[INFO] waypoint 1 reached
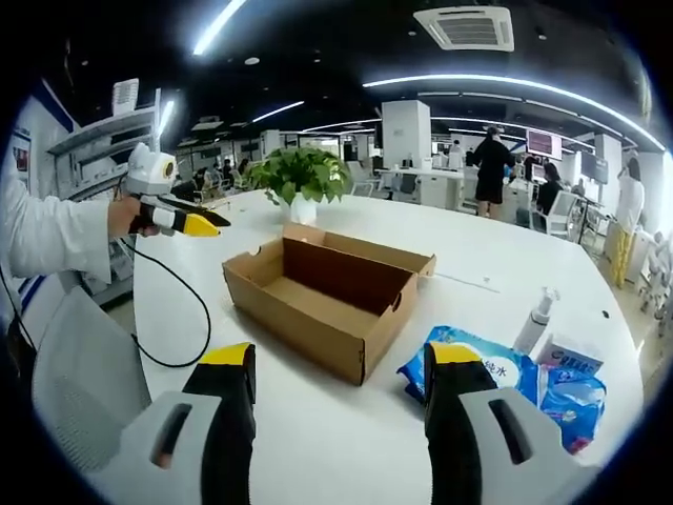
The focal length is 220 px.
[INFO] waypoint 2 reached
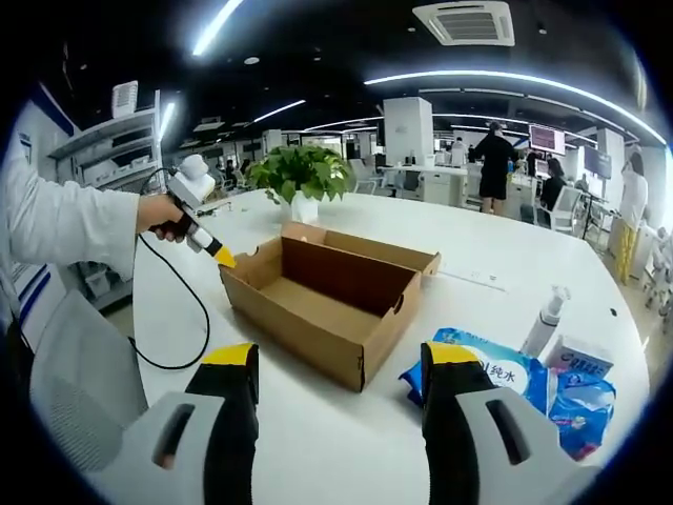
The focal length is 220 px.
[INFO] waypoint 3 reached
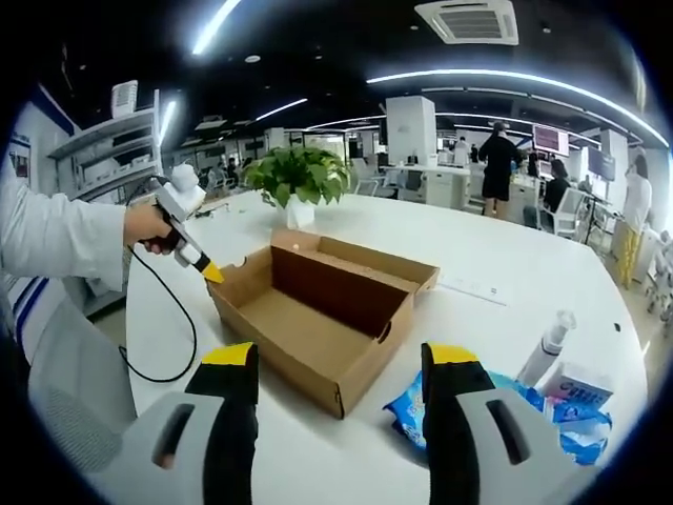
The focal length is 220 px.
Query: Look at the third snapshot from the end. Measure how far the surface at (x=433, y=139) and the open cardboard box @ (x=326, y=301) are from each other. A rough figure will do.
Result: 6.6 m.
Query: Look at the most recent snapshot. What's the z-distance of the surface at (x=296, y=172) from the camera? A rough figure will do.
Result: 0.7 m.
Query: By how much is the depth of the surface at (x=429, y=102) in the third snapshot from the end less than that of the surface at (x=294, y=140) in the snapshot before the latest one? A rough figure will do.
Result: 1.0 m.
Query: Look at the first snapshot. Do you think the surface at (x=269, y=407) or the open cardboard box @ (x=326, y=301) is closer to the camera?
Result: The surface at (x=269, y=407).
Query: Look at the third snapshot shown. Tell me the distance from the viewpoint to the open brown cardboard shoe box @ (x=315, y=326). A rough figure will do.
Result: 0.3 m.
